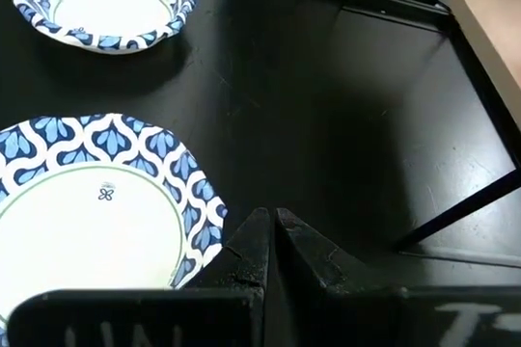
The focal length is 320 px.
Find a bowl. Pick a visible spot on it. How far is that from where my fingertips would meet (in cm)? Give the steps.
Where the fingertips would meet: at (277, 227), depth ≈ 10.9 cm
Bowl: at (119, 27), depth ≈ 35.0 cm
Forward = object depth - fingertip depth = 35.0 - 10.9 = 24.1 cm
Right of the fingertips ≈ -15.4 cm
Down from the fingertips ≈ -18.3 cm
Straight-line distance = √(forward² + right² + down²) = √(24.1² + (-15.4)² + (-18.3)²) = 34.0 cm
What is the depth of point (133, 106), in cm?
30.3
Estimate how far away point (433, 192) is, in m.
0.324
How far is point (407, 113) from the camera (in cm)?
38.6
